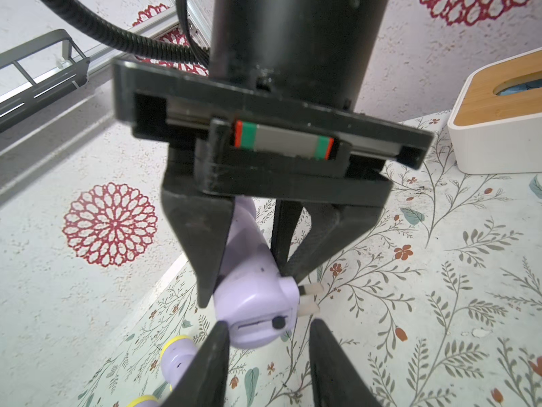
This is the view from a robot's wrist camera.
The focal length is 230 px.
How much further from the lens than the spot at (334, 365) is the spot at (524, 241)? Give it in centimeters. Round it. 12 centimetres.
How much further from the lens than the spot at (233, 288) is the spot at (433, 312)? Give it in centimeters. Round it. 9 centimetres.
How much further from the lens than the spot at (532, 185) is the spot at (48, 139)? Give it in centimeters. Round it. 22 centimetres.
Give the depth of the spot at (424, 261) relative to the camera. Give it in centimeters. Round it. 22 centimetres.
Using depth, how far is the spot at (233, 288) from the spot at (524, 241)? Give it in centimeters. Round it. 24 centimetres.
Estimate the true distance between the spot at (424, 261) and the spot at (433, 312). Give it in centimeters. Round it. 5 centimetres.
